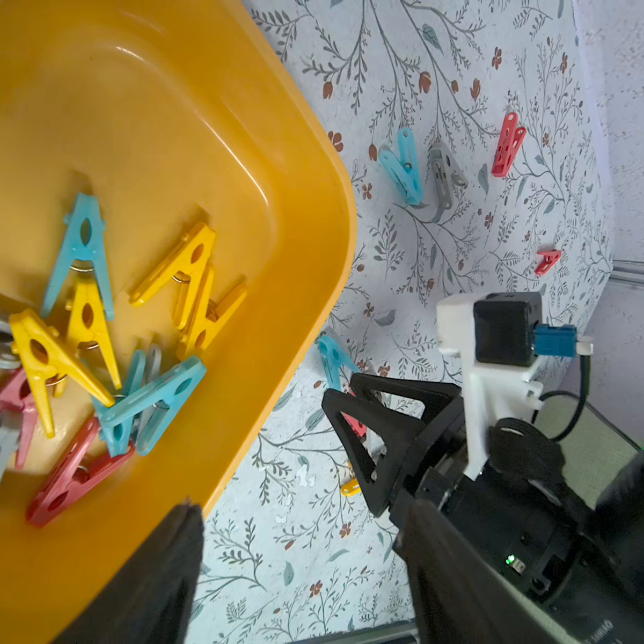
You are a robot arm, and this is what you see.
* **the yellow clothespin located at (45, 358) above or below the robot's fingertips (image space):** Above
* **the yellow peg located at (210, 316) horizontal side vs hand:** Left
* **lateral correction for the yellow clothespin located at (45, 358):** 117 mm left
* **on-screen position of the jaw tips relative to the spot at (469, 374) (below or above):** Below
